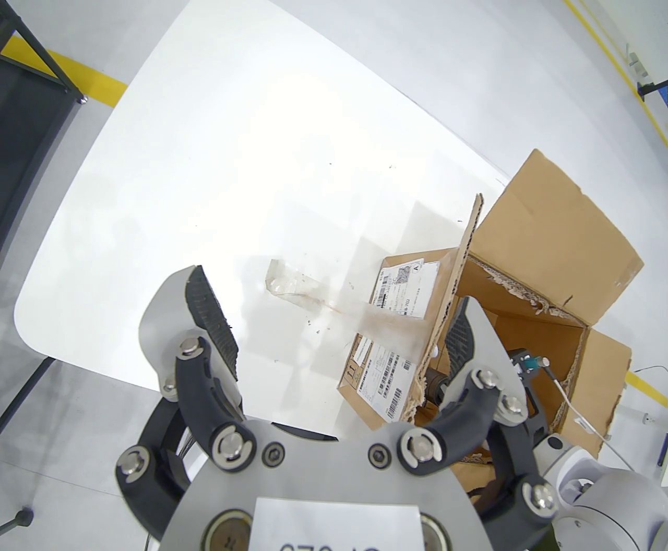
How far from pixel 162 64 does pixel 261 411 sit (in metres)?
0.514

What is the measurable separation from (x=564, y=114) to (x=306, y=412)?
234.7 cm

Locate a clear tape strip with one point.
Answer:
(291,288)

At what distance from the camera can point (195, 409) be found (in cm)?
6.9

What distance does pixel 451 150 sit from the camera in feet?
1.554

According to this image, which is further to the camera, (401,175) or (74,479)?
(74,479)

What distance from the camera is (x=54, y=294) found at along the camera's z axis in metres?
0.288

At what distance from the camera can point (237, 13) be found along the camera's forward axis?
346 millimetres

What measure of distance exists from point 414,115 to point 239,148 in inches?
12.71

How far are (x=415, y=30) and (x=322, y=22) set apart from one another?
1.627ft

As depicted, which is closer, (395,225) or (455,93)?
(395,225)

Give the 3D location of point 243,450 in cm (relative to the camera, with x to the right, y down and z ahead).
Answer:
(-1.9, 4.0, 5.8)

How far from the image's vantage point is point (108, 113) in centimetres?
78.8

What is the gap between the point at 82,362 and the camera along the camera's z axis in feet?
0.980

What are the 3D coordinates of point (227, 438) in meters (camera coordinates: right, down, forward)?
(-0.024, 0.039, 0.060)

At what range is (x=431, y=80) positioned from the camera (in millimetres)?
1191

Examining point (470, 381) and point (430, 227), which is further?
point (430, 227)

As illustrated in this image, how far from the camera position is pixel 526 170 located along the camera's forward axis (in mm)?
247
